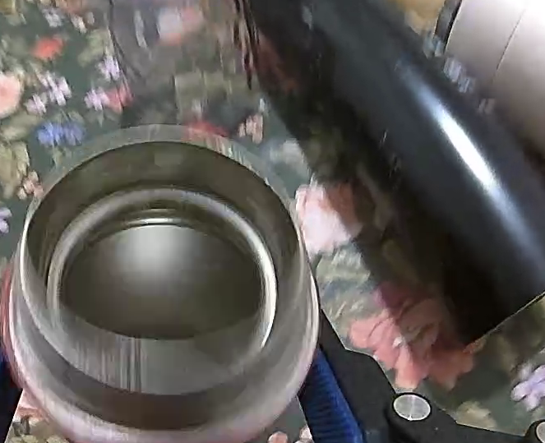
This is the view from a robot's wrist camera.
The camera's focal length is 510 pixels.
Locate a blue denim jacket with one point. not in the image
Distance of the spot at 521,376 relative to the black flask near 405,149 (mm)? 108
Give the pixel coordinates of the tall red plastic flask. not in frame
